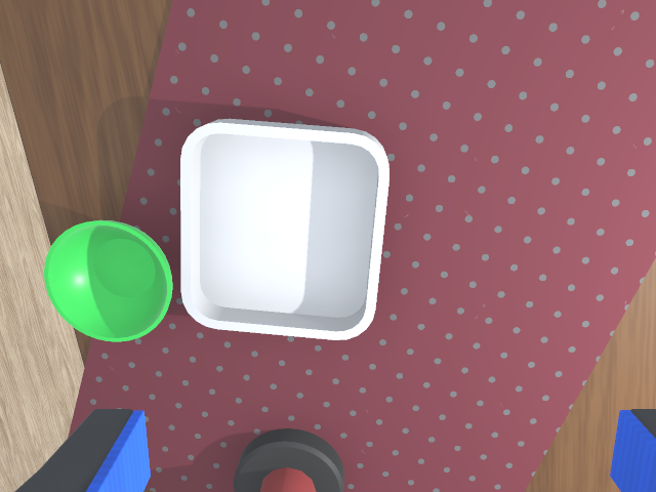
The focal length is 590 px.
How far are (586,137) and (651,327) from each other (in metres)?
0.154

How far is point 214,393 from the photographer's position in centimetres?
47.1

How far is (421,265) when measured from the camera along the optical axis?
0.428 meters

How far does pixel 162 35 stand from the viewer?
0.392 metres

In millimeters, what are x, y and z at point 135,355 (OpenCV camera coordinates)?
(-153, 87, 465)

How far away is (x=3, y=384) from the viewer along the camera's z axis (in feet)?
5.035

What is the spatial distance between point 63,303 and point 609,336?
15.81 inches

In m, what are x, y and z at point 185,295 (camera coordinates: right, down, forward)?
(-0.102, 0.035, 0.417)

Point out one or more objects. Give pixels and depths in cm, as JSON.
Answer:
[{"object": "tray", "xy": [282, 228], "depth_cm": 42.2}, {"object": "bowl", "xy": [109, 280], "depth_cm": 44.2}]

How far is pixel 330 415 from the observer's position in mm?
471

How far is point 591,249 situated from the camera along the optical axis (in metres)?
0.417

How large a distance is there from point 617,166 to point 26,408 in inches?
63.06

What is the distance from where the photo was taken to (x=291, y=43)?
38.6 centimetres

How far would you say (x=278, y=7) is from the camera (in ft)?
1.247

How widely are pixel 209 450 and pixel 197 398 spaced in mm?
50

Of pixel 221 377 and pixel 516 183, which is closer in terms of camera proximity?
pixel 516 183

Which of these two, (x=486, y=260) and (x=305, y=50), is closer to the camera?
(x=305, y=50)

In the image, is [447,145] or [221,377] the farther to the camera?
[221,377]
